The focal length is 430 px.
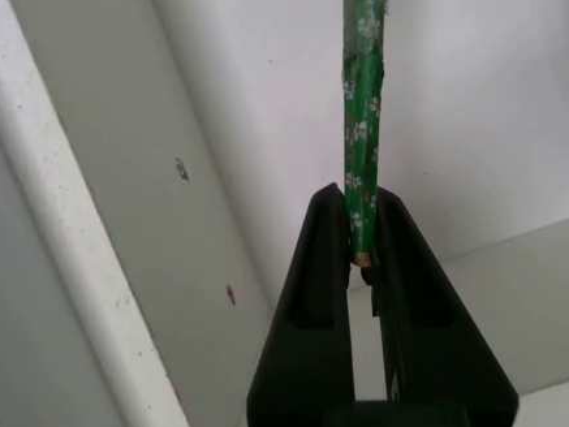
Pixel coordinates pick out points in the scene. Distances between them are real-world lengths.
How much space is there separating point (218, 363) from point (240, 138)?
0.456 ft

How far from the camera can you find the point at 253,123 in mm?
256

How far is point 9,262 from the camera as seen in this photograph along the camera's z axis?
11.2 cm

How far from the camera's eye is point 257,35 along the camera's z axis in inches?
9.72

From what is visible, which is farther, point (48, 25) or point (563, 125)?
point (563, 125)

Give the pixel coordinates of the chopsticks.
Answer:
[363,107]

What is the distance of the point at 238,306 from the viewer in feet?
0.704

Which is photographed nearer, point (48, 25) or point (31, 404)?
point (31, 404)

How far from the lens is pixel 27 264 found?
0.117 metres

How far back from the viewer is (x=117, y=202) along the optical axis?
0.137m

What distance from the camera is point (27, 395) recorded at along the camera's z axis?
10.4 centimetres

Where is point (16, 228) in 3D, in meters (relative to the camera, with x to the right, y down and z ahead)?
(-0.070, 0.004, 0.117)

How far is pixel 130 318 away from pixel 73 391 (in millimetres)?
22

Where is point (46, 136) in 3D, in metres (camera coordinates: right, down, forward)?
(-0.065, -0.021, 0.122)

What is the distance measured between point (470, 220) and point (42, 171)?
215 millimetres

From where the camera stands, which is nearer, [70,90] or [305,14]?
[70,90]

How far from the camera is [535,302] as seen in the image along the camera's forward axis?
167mm

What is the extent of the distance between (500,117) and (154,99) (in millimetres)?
187
